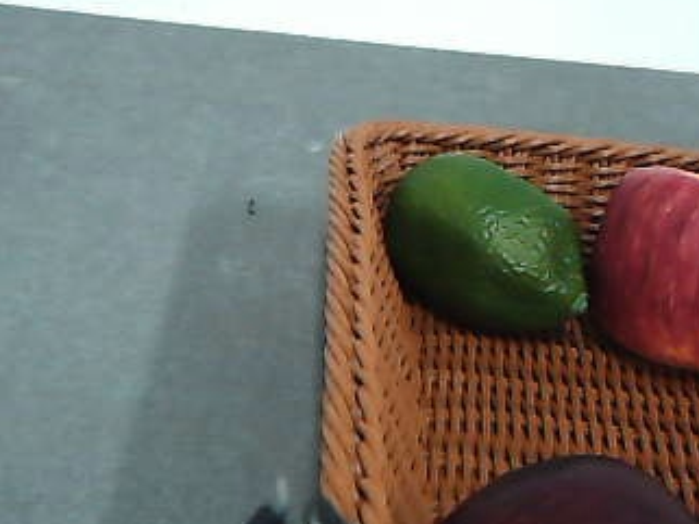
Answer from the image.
- For the surface at (597,120) and the surface at (190,138), whose distance to the camera is larger? Answer in JSON.
- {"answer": "surface at (597,120)"}
- Along the viewing direction, how far away is the surface at (545,161), in metres? Roughly is fine. Answer in JSON.
- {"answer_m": 0.41}
- Give an estimate of the distance between the surface at (382,446) and the surface at (144,231). Measure in metres. Roughly is fine. Answer in JSON.
- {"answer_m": 0.24}
- Tell me the distance between the camera and the surface at (382,446). Measure in metres. Roughly is fine. Answer in JSON.
- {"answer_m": 0.23}
- What is the depth value of the surface at (362,405), in metres? Roughly is fine. Answer in JSON.
- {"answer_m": 0.24}
